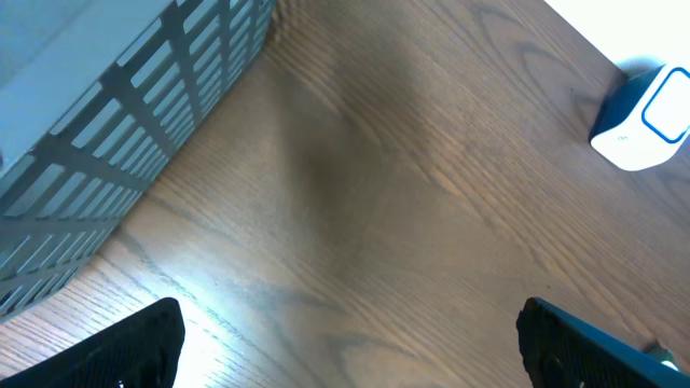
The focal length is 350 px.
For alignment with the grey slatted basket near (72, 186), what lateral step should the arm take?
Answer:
14.3 centimetres left, more or less.
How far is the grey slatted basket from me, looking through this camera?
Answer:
The depth is 18.1 centimetres.
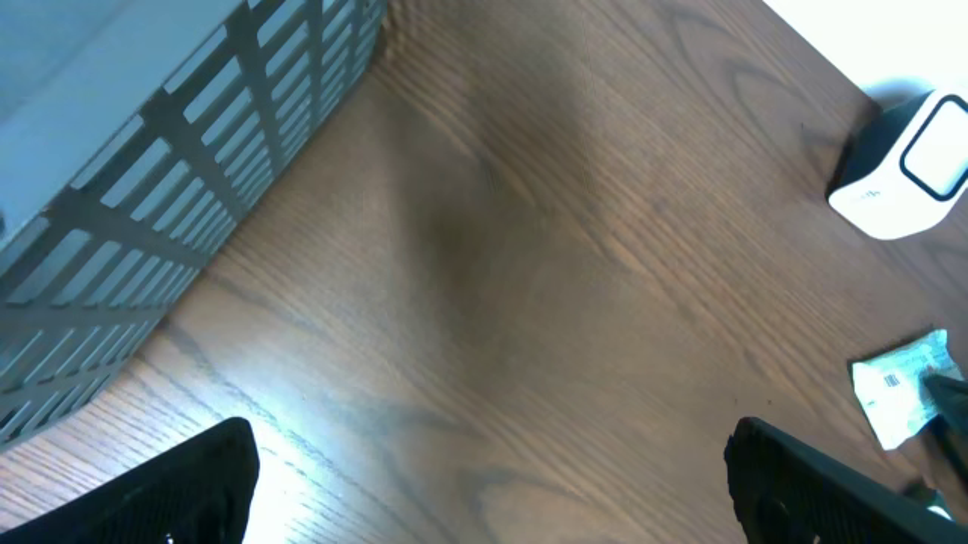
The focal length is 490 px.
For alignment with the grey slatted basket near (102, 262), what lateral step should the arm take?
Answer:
14.3 centimetres left, more or less.
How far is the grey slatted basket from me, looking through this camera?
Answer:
The depth is 18.1 centimetres.
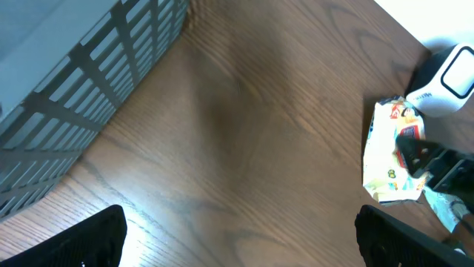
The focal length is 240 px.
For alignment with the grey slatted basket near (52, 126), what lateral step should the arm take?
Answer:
14.3 centimetres left, more or less.
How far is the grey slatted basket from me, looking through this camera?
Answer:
The depth is 18.3 centimetres.
